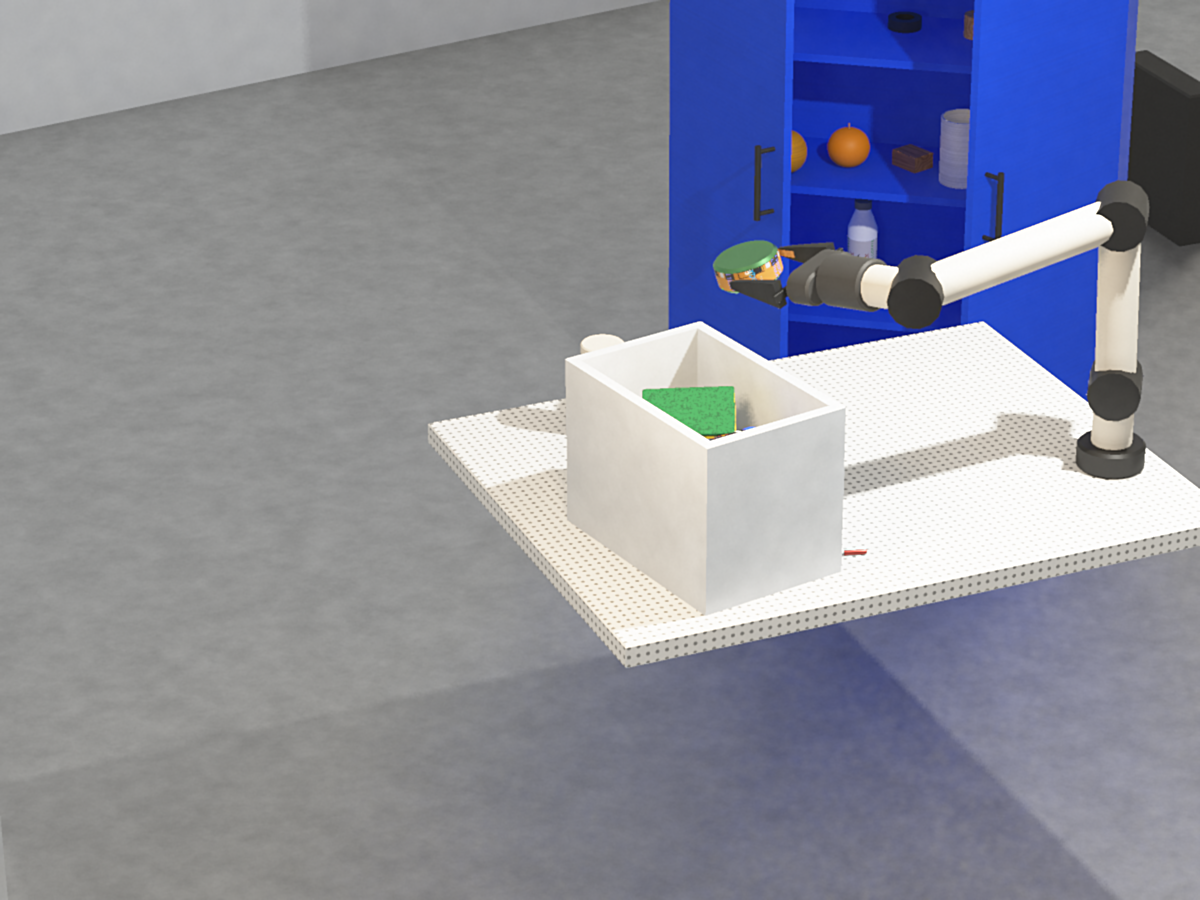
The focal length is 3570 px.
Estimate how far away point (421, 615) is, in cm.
563.0
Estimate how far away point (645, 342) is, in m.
4.375
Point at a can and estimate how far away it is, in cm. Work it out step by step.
Position in the image: (747, 263)
Endpoints: (716, 276), (778, 253)
Size in the image = √((778 − 716)² + (276 − 253)²) = 66 px
True size ≈ 8.3 cm
Distance from the camera = focal length × true size ÷ size in the image = 3570 × 8.3 ÷ 66 = 449.0 cm
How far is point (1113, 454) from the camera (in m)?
4.508
